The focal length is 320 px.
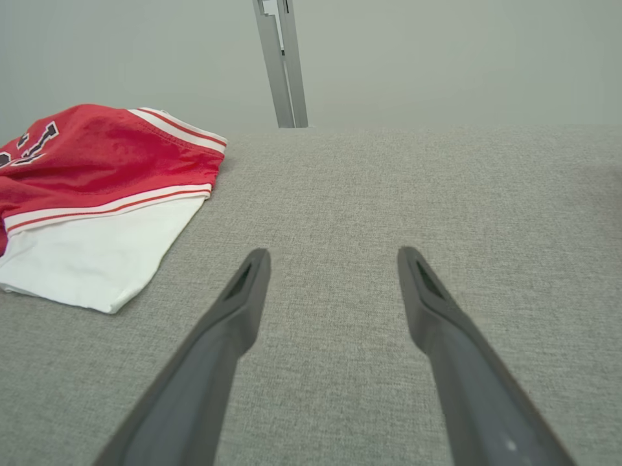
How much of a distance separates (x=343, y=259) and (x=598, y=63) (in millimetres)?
731

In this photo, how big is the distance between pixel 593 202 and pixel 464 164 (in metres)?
0.101

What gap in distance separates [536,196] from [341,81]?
543 mm

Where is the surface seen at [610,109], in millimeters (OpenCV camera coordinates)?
(617, -257, 617)

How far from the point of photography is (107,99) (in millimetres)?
799

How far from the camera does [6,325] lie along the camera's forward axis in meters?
0.208

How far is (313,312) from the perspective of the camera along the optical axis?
18.3 centimetres

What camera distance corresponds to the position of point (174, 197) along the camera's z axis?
0.914 feet

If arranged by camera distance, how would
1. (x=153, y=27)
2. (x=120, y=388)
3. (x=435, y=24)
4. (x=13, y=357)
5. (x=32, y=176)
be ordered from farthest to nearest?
1. (x=153, y=27)
2. (x=435, y=24)
3. (x=32, y=176)
4. (x=13, y=357)
5. (x=120, y=388)

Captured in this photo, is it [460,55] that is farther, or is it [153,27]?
[153,27]

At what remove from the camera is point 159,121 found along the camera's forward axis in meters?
0.288

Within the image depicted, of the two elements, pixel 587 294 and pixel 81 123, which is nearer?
pixel 587 294

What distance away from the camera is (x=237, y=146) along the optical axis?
370mm

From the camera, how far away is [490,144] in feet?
1.032

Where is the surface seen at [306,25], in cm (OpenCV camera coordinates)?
(-0.9, -41.0, 62.4)

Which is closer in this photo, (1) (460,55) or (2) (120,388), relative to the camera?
(2) (120,388)

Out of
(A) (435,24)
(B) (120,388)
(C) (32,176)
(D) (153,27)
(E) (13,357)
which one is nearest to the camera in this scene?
(B) (120,388)

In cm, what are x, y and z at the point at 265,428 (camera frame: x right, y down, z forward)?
(-2.0, 8.8, 14.4)

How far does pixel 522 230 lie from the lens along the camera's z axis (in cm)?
21.2

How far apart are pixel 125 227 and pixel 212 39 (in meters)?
0.585

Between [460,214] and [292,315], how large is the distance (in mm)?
143

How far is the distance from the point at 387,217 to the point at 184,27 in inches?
26.90

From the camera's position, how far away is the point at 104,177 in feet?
0.921
